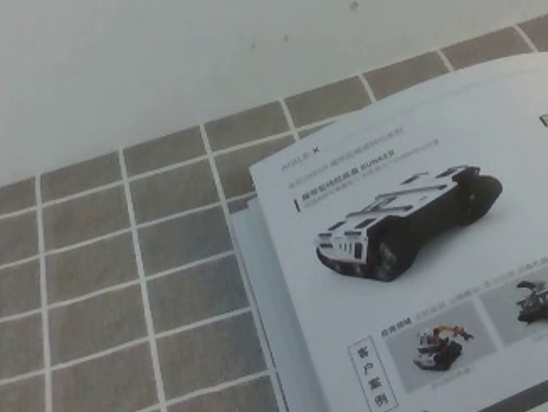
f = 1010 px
[INFO] the spot at column 469, row 401 z-depth (inches): 15.4
[INFO] distance from camera to the spot at column 71, row 259 (inches): 20.8
[INFO] the spot at column 347, row 54 distance to camera (inches): 23.0
